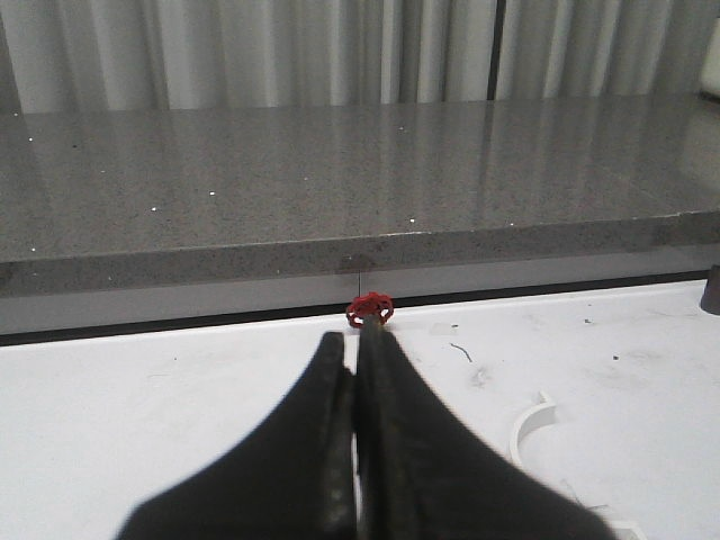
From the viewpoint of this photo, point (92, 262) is 55.6 centimetres away.
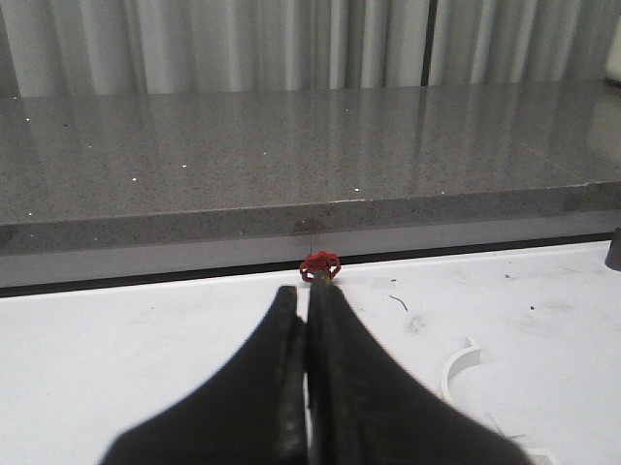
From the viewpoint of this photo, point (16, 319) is 54.0 centimetres away.
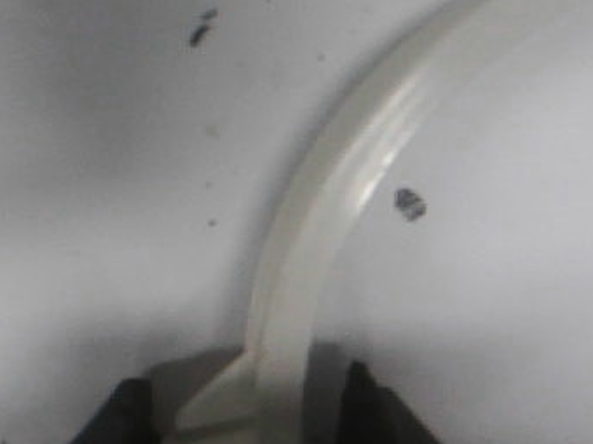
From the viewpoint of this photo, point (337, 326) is 12.5 centimetres away.
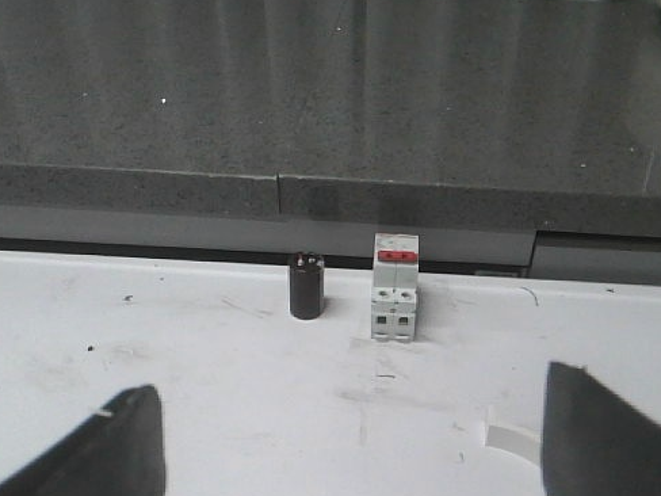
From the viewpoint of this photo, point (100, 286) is 59.5 centimetres away.
